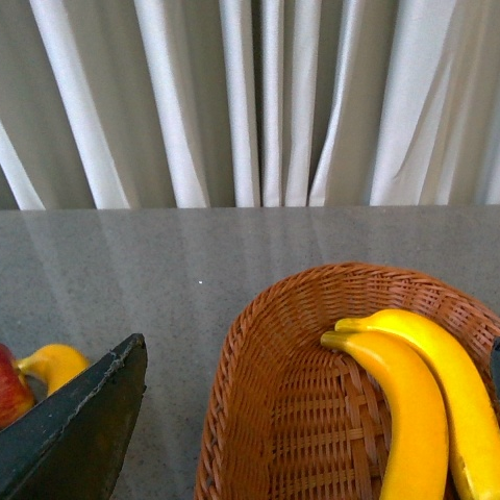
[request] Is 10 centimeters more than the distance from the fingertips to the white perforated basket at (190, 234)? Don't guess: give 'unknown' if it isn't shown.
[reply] unknown
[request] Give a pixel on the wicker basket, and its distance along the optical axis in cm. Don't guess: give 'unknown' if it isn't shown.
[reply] (265, 418), 32.6 centimeters
